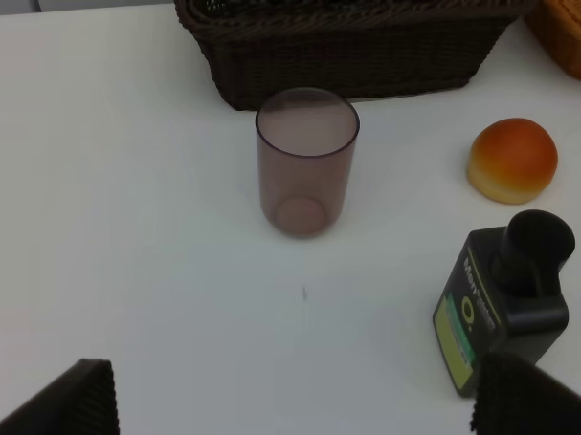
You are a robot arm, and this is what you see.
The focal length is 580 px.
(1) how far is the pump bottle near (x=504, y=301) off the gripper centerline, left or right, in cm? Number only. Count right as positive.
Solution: 10.6
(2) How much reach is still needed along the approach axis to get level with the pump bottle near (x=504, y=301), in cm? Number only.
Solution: 14.4
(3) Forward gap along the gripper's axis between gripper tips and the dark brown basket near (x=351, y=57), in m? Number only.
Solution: 0.395
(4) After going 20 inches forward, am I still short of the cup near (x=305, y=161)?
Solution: no
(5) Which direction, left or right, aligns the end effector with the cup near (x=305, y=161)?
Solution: right
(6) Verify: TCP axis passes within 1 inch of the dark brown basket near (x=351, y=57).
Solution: no
